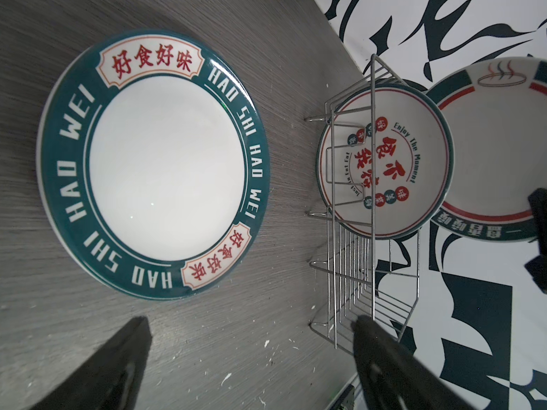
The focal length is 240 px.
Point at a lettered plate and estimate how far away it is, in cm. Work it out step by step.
Location: (154, 164)
Endpoints: (46, 211), (260, 119)
Span in pixels = sqrt((260 - 46)^2 + (211 - 119)^2) = 233 px
Physical span: about 20.0 cm
Distance from the camera = focal length * physical span / span in pixels = 240 * 20.0 / 233 = 20.6 cm
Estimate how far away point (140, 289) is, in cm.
17.2
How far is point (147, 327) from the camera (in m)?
0.101
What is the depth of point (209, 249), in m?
0.234
